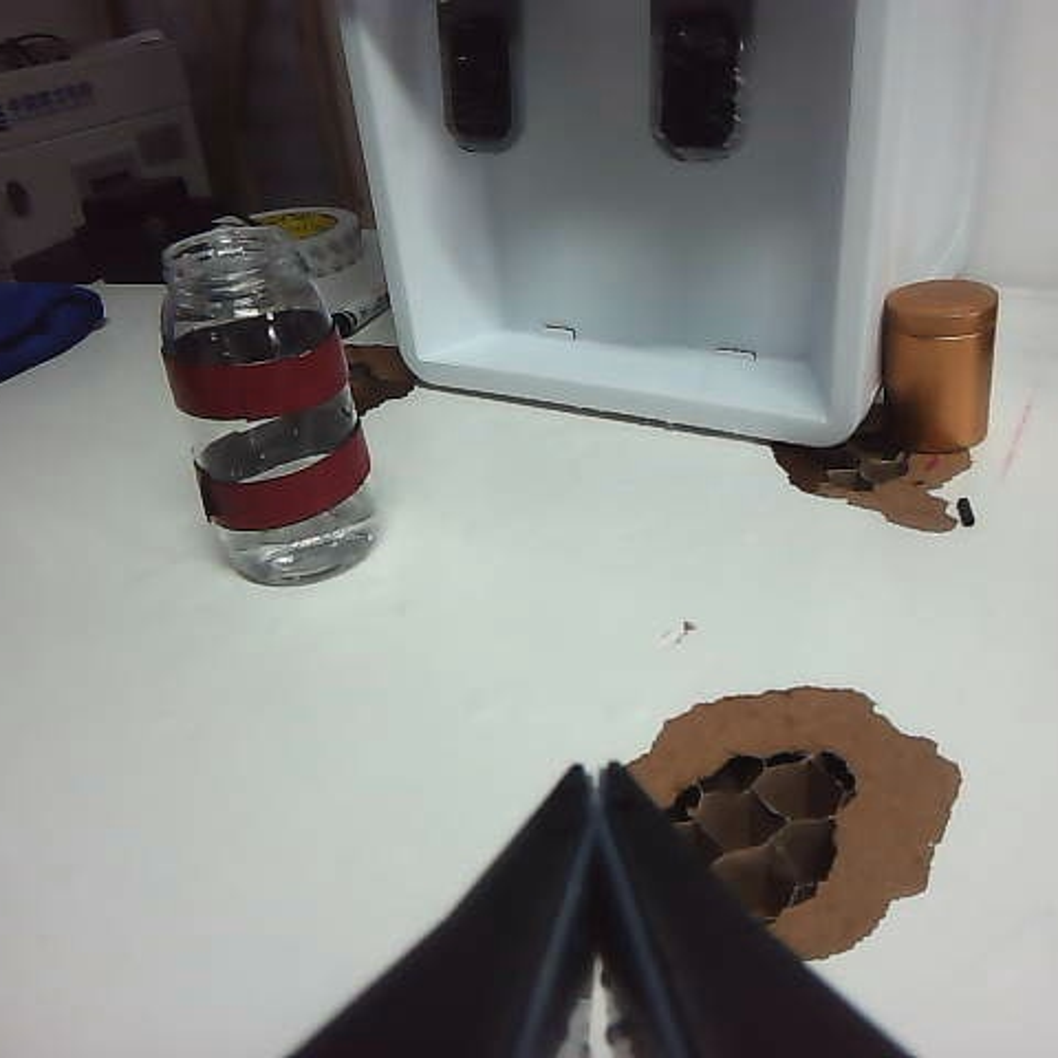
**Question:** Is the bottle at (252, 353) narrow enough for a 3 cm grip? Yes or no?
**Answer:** no

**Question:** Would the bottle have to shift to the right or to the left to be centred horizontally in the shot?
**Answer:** right

